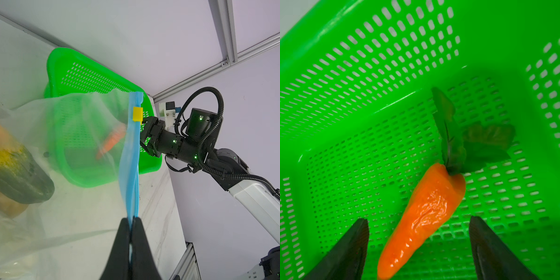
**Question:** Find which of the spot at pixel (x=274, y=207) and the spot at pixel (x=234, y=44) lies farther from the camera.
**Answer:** The spot at pixel (x=234, y=44) is the more distant one.

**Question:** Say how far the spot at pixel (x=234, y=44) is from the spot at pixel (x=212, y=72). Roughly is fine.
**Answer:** ~17 centimeters

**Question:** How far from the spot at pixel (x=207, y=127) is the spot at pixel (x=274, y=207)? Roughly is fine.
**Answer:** I get 18 centimeters.

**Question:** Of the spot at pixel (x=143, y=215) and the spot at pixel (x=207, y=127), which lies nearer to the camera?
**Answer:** The closer one is the spot at pixel (x=207, y=127).

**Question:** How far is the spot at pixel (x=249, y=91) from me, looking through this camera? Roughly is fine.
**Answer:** Somewhere near 69 centimeters.

